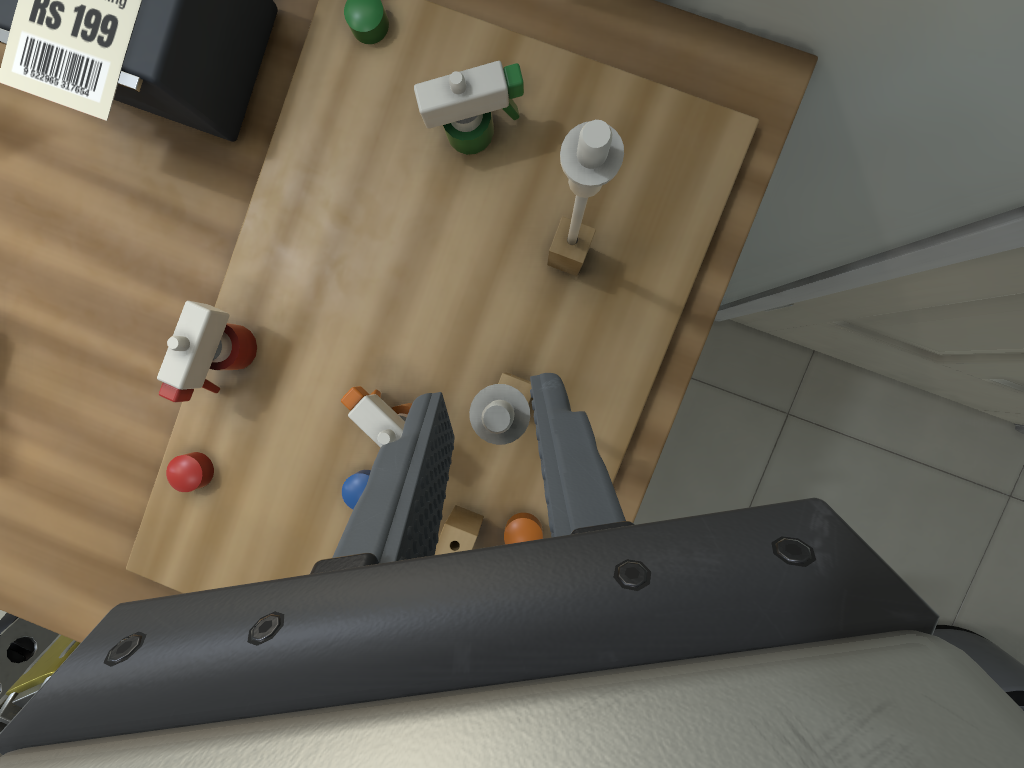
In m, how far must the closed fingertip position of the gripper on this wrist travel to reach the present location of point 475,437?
0.180

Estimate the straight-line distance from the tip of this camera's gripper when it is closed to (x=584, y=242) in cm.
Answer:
17.1

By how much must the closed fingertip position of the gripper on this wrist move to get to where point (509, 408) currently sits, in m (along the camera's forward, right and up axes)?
(0.008, 0.006, -0.001)

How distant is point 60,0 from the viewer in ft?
0.864

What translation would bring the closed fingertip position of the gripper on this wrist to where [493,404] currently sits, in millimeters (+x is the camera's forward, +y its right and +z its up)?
(8, 0, 1)

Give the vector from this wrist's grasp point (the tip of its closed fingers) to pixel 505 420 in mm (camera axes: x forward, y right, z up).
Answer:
(7, 5, -5)

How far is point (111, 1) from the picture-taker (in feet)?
0.858

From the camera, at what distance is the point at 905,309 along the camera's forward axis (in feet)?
2.249

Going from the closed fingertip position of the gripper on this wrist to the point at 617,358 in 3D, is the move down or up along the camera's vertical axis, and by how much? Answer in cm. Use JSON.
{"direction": "up", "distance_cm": 2.8}

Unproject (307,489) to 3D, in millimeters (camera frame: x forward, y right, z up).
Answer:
(336, -161, -83)

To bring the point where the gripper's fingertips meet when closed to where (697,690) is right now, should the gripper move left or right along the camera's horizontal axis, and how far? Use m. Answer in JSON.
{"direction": "right", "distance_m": 0.026}

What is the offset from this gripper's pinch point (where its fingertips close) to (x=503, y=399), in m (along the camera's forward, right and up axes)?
(0.020, 0.004, 0.002)

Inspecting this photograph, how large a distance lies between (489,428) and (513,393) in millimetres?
20

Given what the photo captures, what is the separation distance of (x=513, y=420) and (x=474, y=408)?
1.7 centimetres

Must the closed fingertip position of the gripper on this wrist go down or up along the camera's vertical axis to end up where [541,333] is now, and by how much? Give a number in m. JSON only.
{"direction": "up", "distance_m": 0.047}

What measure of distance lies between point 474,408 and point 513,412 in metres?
0.017

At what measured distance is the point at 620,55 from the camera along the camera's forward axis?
321 millimetres

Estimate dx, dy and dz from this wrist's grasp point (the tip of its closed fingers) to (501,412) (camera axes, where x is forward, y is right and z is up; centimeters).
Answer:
(0.7, 0.4, -0.2)

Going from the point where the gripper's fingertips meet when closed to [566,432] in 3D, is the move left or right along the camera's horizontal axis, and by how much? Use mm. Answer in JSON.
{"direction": "right", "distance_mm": 22}

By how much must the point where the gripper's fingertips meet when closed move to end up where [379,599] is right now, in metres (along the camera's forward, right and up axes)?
(-0.093, -0.011, -0.022)
